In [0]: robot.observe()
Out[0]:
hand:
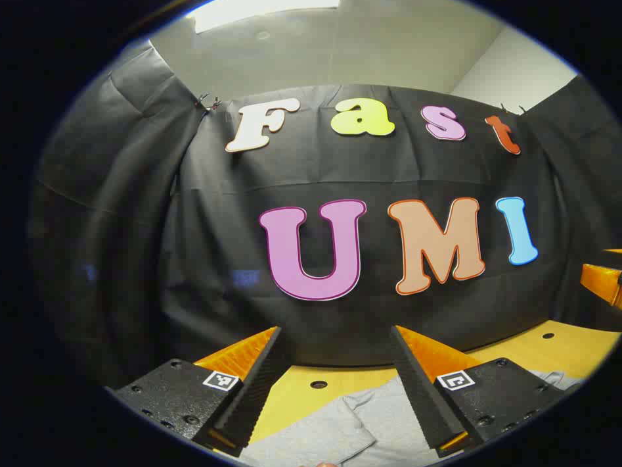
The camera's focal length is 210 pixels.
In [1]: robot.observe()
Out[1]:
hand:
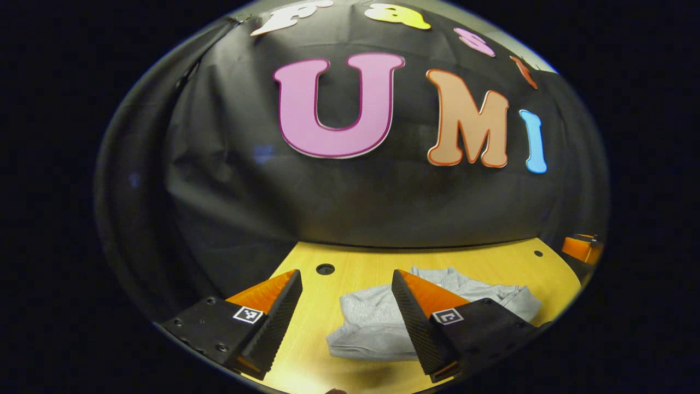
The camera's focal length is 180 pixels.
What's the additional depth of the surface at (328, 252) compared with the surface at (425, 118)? 18.1 cm
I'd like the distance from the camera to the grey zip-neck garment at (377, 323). 24.8 cm
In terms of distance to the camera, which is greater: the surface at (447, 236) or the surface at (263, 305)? The surface at (447, 236)
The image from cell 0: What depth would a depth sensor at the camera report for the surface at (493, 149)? 58.1 cm
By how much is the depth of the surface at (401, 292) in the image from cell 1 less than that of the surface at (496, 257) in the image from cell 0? 40.3 cm
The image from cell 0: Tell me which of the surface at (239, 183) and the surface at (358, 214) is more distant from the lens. The surface at (239, 183)
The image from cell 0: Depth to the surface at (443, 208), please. 57.4 cm
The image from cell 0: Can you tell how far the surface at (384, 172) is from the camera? 62.5 cm
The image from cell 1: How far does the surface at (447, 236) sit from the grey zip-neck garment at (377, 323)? 35.8 cm
